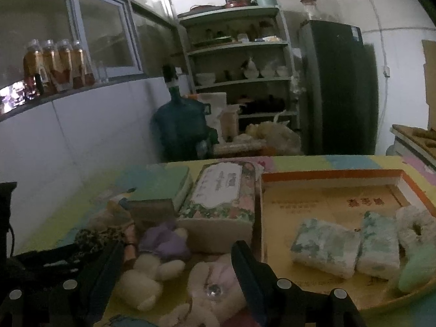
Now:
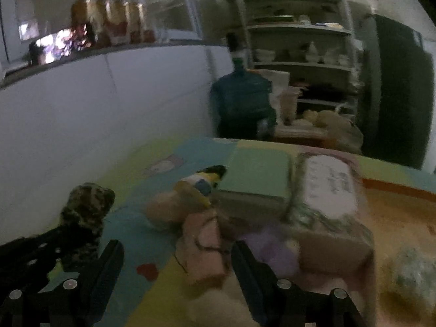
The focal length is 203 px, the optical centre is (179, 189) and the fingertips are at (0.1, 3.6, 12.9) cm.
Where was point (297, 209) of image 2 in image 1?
[184, 206]
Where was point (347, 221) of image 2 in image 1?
[224, 207]
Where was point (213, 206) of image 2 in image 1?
[131, 216]
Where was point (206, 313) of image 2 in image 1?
[123, 286]
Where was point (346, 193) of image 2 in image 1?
[230, 188]
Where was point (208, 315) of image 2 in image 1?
[124, 287]
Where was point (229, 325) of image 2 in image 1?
[137, 291]
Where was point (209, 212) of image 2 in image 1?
[130, 221]
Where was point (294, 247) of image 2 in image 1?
[182, 233]
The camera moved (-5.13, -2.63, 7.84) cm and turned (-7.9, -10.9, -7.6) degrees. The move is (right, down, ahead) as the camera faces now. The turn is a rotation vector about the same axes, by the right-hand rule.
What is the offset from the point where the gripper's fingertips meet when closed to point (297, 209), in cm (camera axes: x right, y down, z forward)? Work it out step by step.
Match in image 1: (184, 206)
Lens distortion: too large to triangulate
Estimated depth ≈ 15.2 cm
Right of the camera ≈ 10.1 cm
Down from the camera ≈ 1.7 cm
From the fingertips = (right, down, depth) − fingertips = (10.1, 1.7, 15.2) − (0.1, 3.6, 12.9) = (10.0, -1.9, 2.3) cm
Between the fingers? no
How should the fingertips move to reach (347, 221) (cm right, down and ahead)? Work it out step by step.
Match in image 1: (224, 207)
Lens distortion: too large to triangulate
Estimated depth ≈ 12.2 cm
Right of the camera ≈ 13.8 cm
Down from the camera ≈ 2.6 cm
From the fingertips = (right, down, depth) − fingertips = (13.8, 2.6, 12.2) − (0.1, 3.6, 12.9) = (13.7, -1.0, -0.7) cm
Between the fingers? no
